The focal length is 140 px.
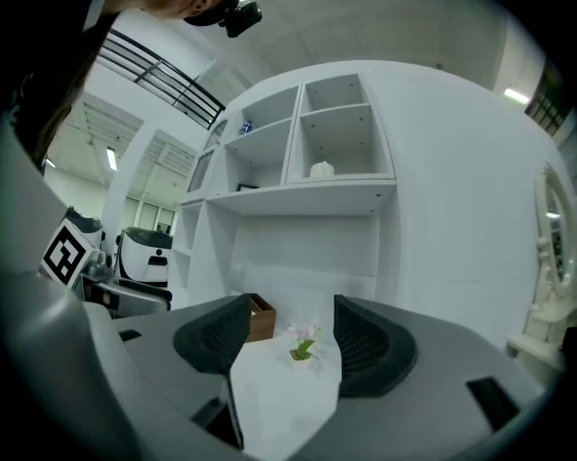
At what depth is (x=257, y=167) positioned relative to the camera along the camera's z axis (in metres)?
0.791

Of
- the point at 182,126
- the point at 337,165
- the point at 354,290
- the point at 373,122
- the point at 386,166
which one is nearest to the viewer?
the point at 386,166

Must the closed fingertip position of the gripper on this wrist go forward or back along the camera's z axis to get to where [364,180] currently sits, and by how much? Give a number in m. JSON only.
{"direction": "forward", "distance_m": 0.182}

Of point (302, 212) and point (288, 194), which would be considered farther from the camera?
point (302, 212)

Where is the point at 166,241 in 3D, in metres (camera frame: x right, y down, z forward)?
(-1.037, 0.102, 0.918)

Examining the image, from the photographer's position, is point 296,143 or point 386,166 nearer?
point 386,166

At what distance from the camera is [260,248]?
0.709 metres

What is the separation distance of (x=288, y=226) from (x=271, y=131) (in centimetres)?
44.1

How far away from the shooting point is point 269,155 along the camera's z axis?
674 mm

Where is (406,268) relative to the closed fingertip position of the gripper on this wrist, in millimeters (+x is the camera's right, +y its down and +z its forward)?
(235, 23, 106)

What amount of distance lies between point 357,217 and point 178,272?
3.193 ft

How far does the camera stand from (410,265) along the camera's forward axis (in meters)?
0.210

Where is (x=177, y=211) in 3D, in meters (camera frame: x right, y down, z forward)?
(-4.746, -0.788, 4.796)

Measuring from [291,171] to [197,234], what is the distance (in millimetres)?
469

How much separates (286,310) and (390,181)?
0.607 m

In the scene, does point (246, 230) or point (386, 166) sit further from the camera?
point (246, 230)

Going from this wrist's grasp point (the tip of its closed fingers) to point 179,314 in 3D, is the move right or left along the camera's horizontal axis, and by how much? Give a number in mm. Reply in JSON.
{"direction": "left", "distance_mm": 42}

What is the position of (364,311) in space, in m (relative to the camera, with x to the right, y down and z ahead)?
(0.043, 0.047, 0.064)

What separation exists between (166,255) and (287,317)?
109.2 centimetres

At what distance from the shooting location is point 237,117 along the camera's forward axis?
645mm

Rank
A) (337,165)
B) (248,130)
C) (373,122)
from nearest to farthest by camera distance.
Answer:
(373,122) → (337,165) → (248,130)

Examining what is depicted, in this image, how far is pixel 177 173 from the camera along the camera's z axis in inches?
93.91

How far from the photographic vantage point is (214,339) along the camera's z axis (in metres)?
0.048

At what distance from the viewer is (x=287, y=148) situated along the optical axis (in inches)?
16.30

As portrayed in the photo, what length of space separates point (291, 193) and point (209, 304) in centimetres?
37.1

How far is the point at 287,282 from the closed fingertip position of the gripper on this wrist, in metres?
0.527

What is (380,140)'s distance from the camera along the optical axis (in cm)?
29.3
